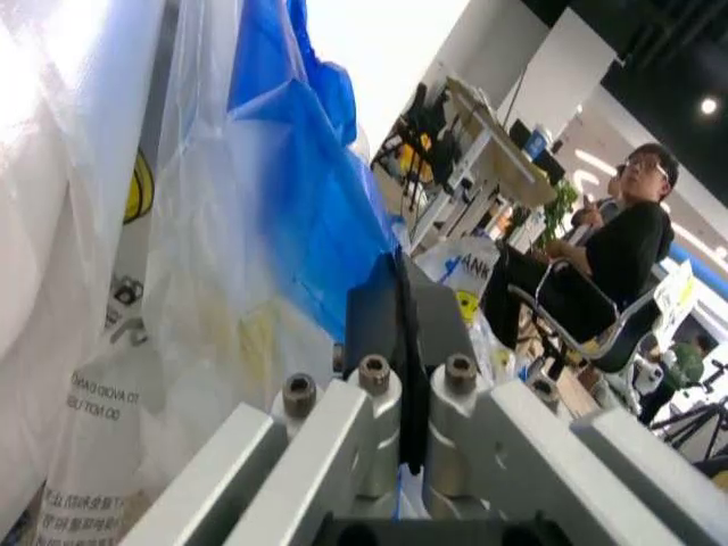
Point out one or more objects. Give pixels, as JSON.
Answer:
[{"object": "blue film", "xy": [296, 193]}]

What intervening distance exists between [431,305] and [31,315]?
7.53 inches

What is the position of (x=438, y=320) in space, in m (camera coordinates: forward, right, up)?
(0.109, 0.023, -0.010)

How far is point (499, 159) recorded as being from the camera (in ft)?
6.38

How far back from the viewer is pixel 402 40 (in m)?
0.52

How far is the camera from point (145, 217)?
0.26 m

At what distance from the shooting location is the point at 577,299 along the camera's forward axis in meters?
1.74

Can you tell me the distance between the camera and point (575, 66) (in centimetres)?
460.8

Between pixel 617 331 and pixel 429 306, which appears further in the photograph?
pixel 617 331

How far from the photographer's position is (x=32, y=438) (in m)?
0.20

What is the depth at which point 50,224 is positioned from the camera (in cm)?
15.0

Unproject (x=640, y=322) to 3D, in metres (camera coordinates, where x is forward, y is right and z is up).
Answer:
(1.645, 1.254, -0.152)

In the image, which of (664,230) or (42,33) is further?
(664,230)

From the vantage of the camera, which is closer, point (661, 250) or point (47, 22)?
point (47, 22)

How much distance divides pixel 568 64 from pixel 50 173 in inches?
220.91

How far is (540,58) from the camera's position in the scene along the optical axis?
473.0 centimetres

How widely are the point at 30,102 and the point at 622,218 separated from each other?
2.08 metres

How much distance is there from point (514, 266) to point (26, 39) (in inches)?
76.22
